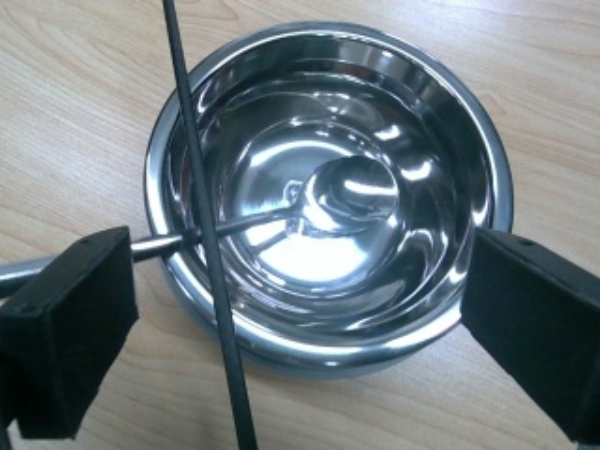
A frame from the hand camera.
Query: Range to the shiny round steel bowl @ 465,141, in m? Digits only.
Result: 0.170
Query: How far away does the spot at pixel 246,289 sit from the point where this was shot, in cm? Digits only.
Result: 16.0
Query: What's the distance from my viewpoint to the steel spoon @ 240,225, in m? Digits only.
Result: 0.157
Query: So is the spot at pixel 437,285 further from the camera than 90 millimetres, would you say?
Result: Yes.
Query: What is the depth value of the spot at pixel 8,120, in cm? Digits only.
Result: 19.6
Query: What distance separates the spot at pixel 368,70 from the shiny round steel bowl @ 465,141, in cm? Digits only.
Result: 5.1
